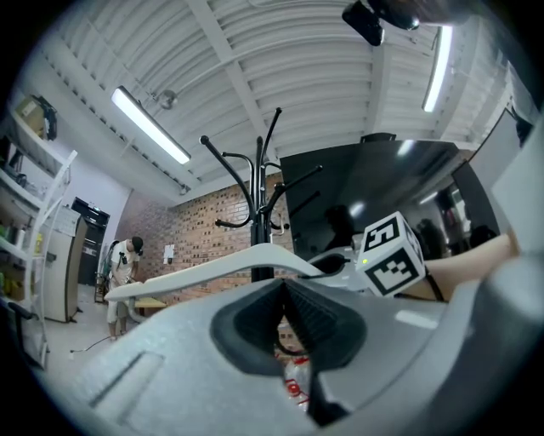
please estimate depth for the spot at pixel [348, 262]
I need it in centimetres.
Around 17.7 cm.
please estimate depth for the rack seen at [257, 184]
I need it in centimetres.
Around 35.7 cm.
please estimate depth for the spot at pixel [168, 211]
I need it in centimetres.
Around 190.3 cm.
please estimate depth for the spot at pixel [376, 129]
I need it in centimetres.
Around 119.5 cm.
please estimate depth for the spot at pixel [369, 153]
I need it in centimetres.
Around 43.1 cm.
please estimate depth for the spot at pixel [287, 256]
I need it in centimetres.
Around 19.5 cm.
